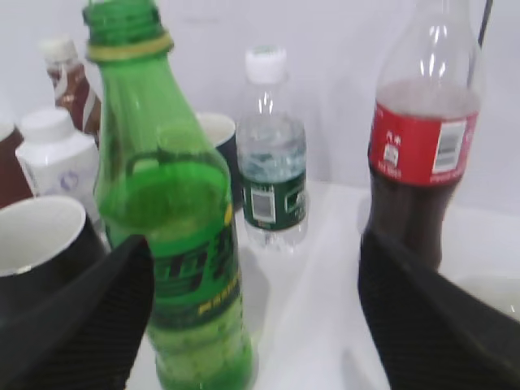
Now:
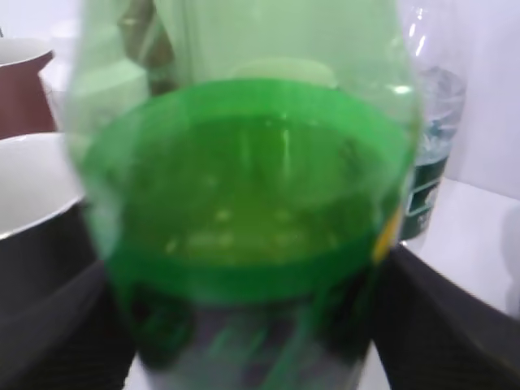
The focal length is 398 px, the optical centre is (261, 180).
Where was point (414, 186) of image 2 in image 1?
[285, 193]
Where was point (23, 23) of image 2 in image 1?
out of view
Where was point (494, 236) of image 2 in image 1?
[351, 215]
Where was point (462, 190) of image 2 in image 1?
[333, 189]
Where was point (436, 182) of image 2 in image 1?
[300, 188]
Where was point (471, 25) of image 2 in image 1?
[313, 85]
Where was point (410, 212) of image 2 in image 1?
[288, 210]
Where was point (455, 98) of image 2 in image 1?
[297, 139]
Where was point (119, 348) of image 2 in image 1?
on the gripper
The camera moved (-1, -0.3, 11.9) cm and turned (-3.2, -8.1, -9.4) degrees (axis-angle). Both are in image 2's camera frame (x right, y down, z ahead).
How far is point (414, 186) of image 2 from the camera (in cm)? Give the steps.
In image 1: (285, 193)
Lens distortion: small
Corrected for the turn = (285, 193) rotated by (3.2, 8.1, 9.4) degrees = (341, 179)
Parallax in x = 341 - 414 = -73 px
Pixels from centre = 341 - 261 = 80 px
Depth = (focal length × move right - pixels from centre × move ahead) / parallax = (398 × (-1) - 80 × 11.9) / (-73) = (-398 - 952) / (-73) = -1350 / (-73) = 18.5 cm
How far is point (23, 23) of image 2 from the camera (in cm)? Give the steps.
In image 1: out of view, so can't triangulate
Estimated depth ≈ 53.1 cm
